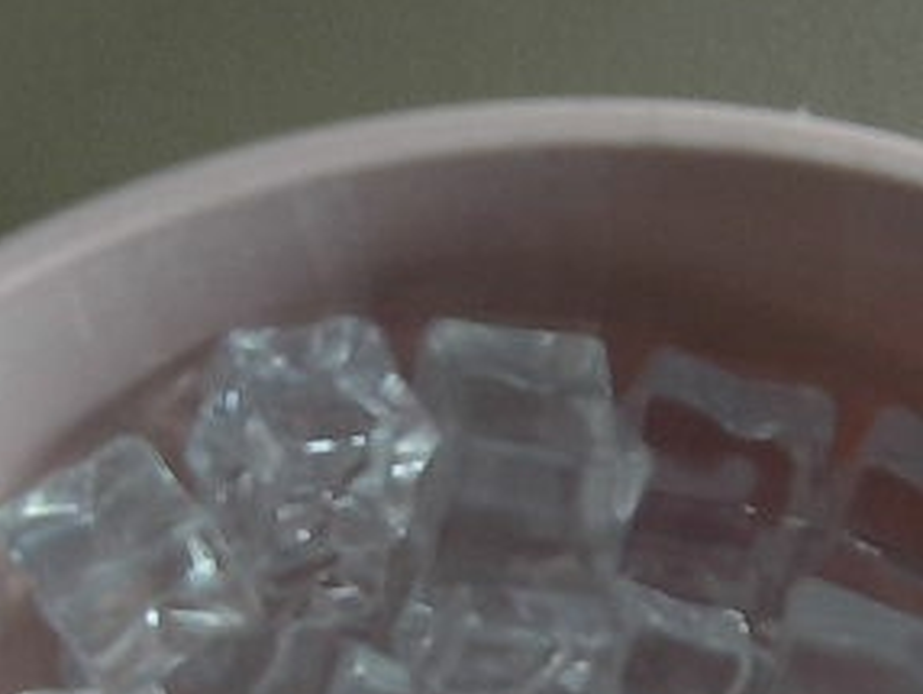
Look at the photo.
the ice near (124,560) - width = 20 mm.
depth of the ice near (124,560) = 157 mm.
